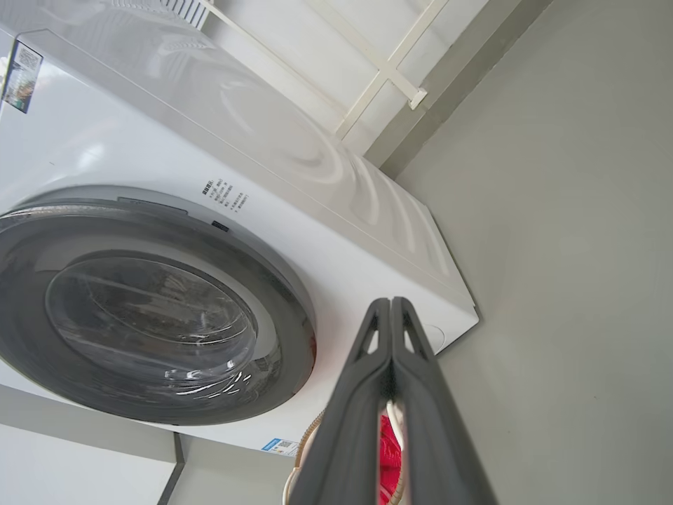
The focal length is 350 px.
Straight-line distance, the surface at column 217, row 278 to the surface at column 272, row 444?
Options: 49.8 cm | 25.9 cm
49.8 cm
distance from camera to the surface at column 378, row 239?
Options: 52.8 cm | 36.7 cm
52.8 cm
Camera distance of the surface at column 217, row 278?
Options: 46.5 cm | 72.1 cm | 19.3 cm | 30.0 cm
46.5 cm
What distance separates the surface at column 220, row 315 from the camera?
Options: 14.4 cm | 29.0 cm | 58.5 cm
58.5 cm
Between the surface at column 406, row 170 and the surface at column 664, row 347, which is at greater depth?
Options: the surface at column 664, row 347 | the surface at column 406, row 170
the surface at column 406, row 170
Let me check the distance from the surface at column 356, row 52 to the surface at column 664, row 347.
Options: 209.1 cm | 119.6 cm
119.6 cm
